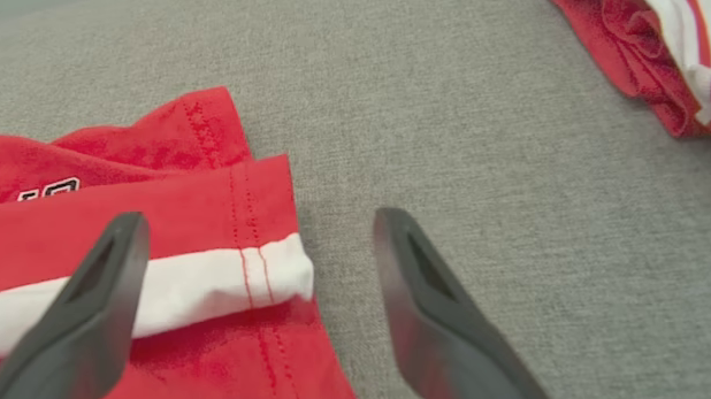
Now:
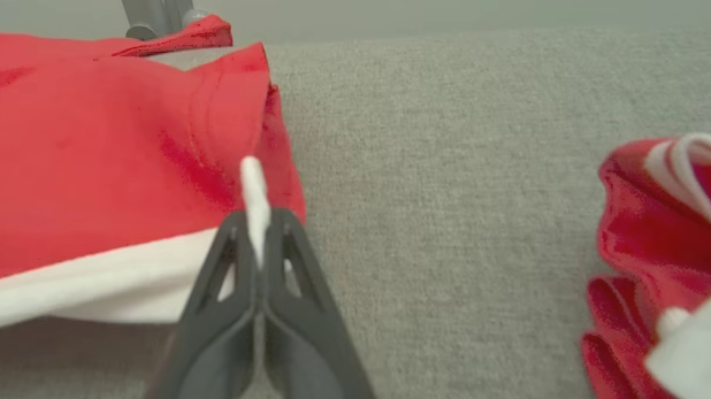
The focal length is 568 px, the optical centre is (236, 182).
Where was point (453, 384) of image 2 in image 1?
out of view
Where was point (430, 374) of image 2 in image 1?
out of view
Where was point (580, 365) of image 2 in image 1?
out of view
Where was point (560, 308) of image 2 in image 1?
out of view
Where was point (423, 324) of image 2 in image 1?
out of view
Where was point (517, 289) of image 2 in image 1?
out of view
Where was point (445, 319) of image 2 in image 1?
out of view
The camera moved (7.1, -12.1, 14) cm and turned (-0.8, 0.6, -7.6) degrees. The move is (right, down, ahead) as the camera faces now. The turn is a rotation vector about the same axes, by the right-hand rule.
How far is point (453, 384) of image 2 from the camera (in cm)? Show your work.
Match in image 1: out of view, so can't triangulate
Depth ≈ 12.6 cm
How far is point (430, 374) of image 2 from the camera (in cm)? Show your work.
Match in image 1: out of view, so can't triangulate
Depth ≈ 12.9 cm
